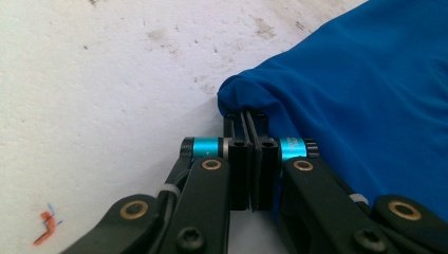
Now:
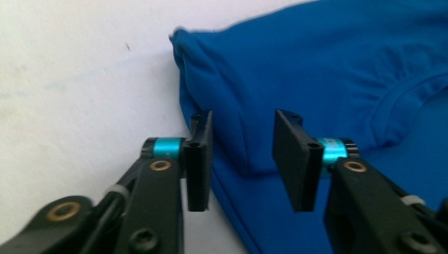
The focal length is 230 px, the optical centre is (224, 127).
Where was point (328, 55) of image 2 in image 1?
out of view
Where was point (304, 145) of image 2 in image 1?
on the gripper
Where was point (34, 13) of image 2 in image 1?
out of view
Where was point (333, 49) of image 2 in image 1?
out of view
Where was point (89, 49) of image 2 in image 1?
out of view
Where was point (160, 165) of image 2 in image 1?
on the gripper
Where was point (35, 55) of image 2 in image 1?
out of view
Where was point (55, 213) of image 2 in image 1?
on the gripper
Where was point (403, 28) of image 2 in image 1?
out of view
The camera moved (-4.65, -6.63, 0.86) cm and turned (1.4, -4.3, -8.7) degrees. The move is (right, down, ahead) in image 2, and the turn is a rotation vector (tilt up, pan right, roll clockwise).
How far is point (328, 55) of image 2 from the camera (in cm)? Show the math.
Match in image 1: out of view, so can't triangulate
Depth ≈ 18.0 cm
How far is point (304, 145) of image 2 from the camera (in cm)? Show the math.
Match in image 1: it moves with the camera, so can't triangulate
Depth ≈ 7.7 cm
